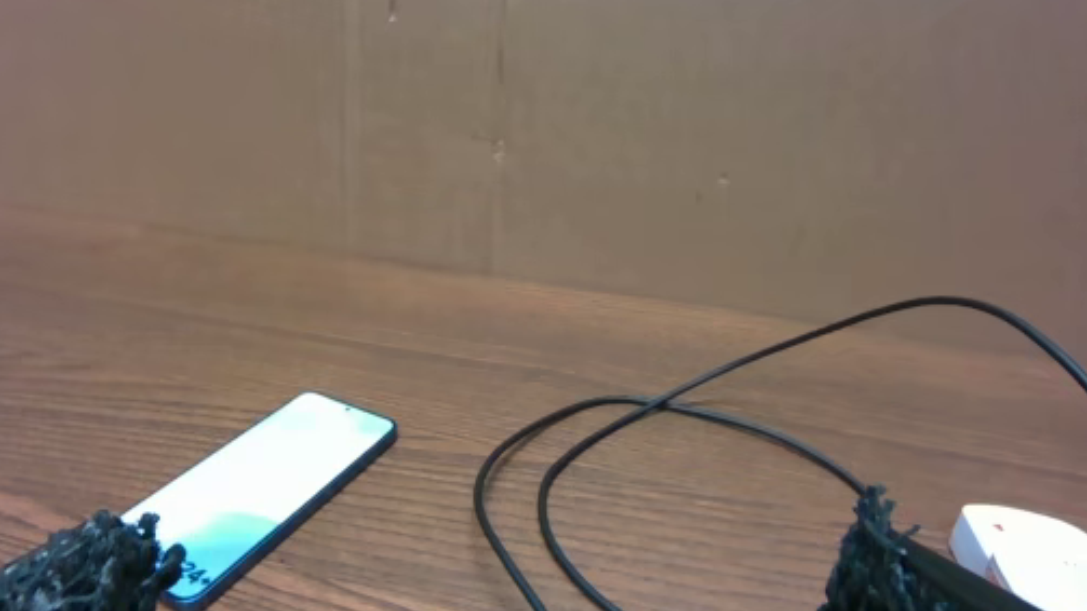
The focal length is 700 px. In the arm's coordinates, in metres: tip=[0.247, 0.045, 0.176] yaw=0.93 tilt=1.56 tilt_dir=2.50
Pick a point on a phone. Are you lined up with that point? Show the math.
Phone: at (238, 501)
Spot straight below the gripper: below the image
Error right in the image: about -0.126 m
Error up in the image: about 0.207 m
Image right, in the arm's axes = (cos(yaw), sin(yaw)) = (cos(0.93), sin(0.93)) = (0.598, 0.802)
Image up, in the arm's axes = (-sin(yaw), cos(yaw)) = (-0.802, 0.598)
Move = error right * image right + error up * image up = -0.126 * (0.598, 0.802) + 0.207 * (-0.802, 0.598) = (-0.241, 0.023) m
New position = tip + move = (0.247, 0.045) + (-0.241, 0.023) = (0.006, 0.068) m
Length of the move = sqrt((-0.241)^2 + 0.023^2) = 0.242 m
Lined up (within 0.02 m)? 0.242 >= 0.02, so no
